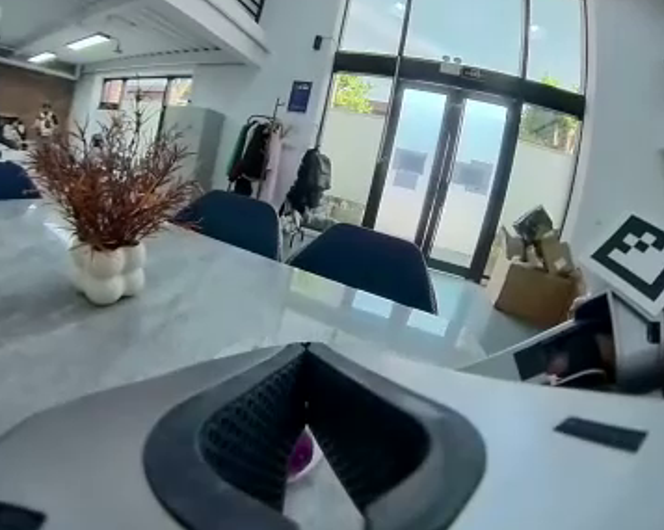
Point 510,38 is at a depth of 2.74 m.
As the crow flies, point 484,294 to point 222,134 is 4.27 m.
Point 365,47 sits 3.20 m from the camera.
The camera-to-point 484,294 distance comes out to 3.36 m.
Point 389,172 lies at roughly 3.64 m from the camera.
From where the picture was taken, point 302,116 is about 3.42 m away.
